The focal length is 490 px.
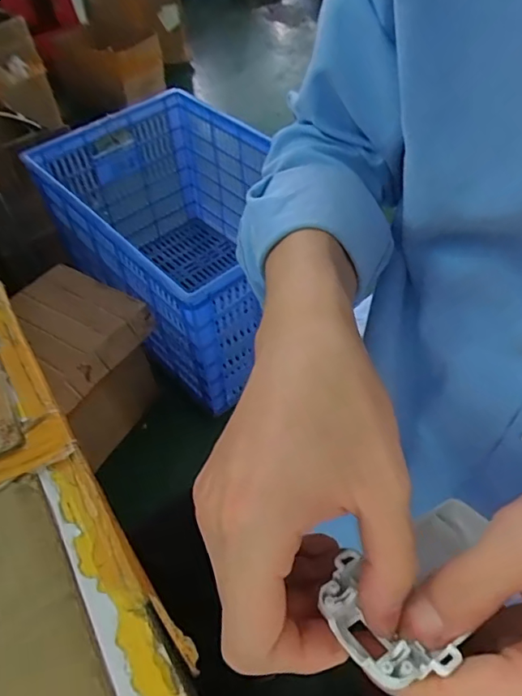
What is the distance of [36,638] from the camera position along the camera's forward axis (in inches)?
10.41

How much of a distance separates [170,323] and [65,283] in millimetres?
238

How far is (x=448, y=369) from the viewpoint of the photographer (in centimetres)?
35.4

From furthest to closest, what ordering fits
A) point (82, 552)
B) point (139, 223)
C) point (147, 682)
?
point (139, 223) → point (82, 552) → point (147, 682)

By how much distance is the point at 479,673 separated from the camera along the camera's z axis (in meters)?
0.163

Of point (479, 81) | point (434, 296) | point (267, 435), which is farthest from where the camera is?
point (434, 296)

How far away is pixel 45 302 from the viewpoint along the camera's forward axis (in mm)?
964

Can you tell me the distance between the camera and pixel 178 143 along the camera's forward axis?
137.9 cm

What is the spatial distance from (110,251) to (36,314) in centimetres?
18.9

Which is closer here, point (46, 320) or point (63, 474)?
point (63, 474)

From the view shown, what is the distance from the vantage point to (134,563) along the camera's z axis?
294mm

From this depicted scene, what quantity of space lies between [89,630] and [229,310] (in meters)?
0.694

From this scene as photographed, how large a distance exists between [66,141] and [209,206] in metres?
0.486

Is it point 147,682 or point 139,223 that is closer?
point 147,682

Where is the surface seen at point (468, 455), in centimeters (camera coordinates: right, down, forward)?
(15.0, 7.8, 35.6)

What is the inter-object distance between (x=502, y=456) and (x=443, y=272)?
0.135 metres

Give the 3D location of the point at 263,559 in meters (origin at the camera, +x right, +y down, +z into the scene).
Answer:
(0.001, 0.067, 0.157)

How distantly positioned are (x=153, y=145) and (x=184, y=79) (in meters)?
1.468

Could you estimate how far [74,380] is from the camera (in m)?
0.885

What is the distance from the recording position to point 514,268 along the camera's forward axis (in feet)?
0.991

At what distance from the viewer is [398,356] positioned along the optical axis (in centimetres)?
37.3

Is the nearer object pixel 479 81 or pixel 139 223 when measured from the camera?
pixel 479 81

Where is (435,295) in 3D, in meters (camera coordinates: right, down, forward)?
(0.124, -0.037, 0.351)
